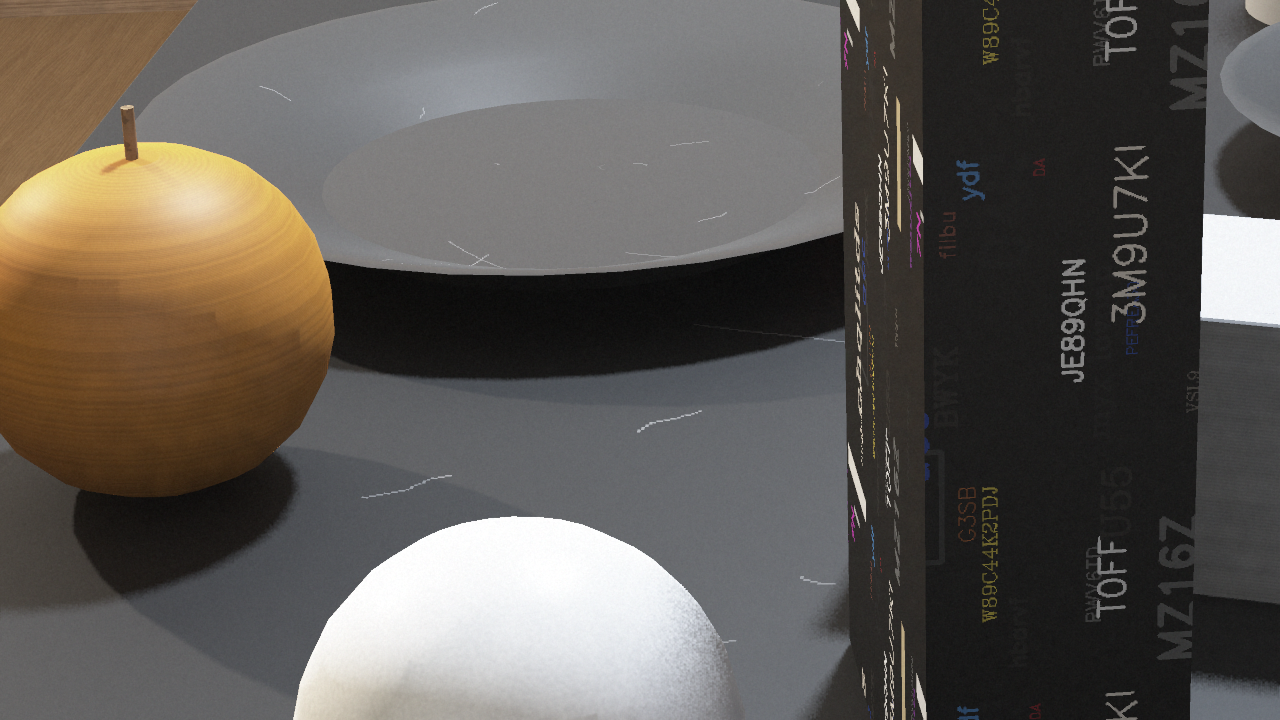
From the camera's point of view, is the plate at (x=537, y=135) more than 50 centimetres away?
Yep.

What depth does the camera see pixel (x=621, y=585) at in cm? Answer in a sentence.
The distance from the camera to pixel (x=621, y=585) is 49.8 centimetres.

Tell me how far into the scene pixel (x=1077, y=33) sits, measured from the camera. I need it in cm. Answer in a sentence.
The range from the camera to pixel (x=1077, y=33) is 47.1 centimetres.

Any idea how far pixel (x=542, y=120) is from the plate at (x=537, y=135) in cm? Answer in a sentence.
Taking depth into account, pixel (x=542, y=120) and the plate at (x=537, y=135) are 1.1 centimetres apart.

Which object lies further away from the lens, pixel (x=1227, y=347) or pixel (x=542, y=120)? Answer in a sentence.
Between pixel (x=1227, y=347) and pixel (x=542, y=120), the object deeper in the scene is pixel (x=542, y=120).

Could you tell me how far apart pixel (x=1203, y=685) and pixel (x=1033, y=267) really are in cm? Answer in a sentence.
A string stretched from pixel (x=1203, y=685) to pixel (x=1033, y=267) would measure 13.6 centimetres.

